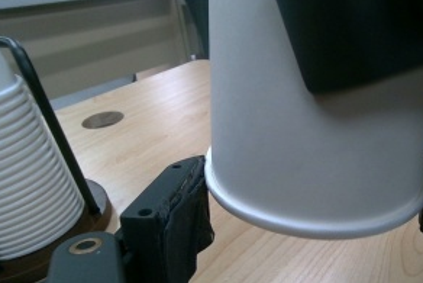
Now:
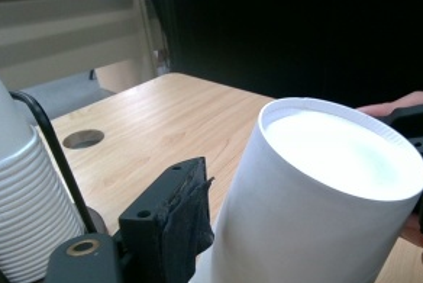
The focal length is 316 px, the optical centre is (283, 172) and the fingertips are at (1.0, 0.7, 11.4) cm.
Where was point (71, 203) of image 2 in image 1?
[66, 172]
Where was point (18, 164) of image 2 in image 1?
out of view
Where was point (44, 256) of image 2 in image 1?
[31, 226]
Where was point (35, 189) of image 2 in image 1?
[16, 144]
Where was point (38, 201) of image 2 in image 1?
[20, 159]
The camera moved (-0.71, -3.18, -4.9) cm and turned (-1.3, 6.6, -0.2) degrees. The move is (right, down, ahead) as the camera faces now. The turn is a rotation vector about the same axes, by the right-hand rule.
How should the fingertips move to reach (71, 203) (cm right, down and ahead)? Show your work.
In image 1: (66, 172)
Lens distortion: small
Without the rotation = (66, 172) rotated by (1.3, -6.6, 0.2) degrees = (7, 164)
Disparity in x = 7 - 71 = -64 px
Pixels from centre = 7 - 283 = -276 px
Depth = (focal length · move right - pixels from centre · move ahead) / disparity = (316 · (-0.71) - (-276) · (-4.9)) / (-64) = (-224.36 - 1352.4) / (-64) = -1576.76 / (-64) = 24.6 cm
Right of the camera ≈ -16.8 cm
Down from the camera ≈ 2.4 cm
Offset = (right, down, depth) - fingertips = (-16.8, 2.4, 24.6) - (1.0, 0.7, 11.4) = (-17.8, 1.7, 13.2) cm
If I closed now, would that point be between the fingertips? no
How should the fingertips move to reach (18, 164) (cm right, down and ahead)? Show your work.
In image 1: out of view, so can't triangulate
Depth by eye ≈ 19.6 cm
Right of the camera ≈ -16.7 cm
Down from the camera ≈ -0.5 cm
Offset = (right, down, depth) - fingertips = (-16.7, -0.5, 19.6) - (1.0, 0.7, 11.4) = (-17.7, -1.2, 8.2) cm
If I closed now, would that point be between the fingertips? no
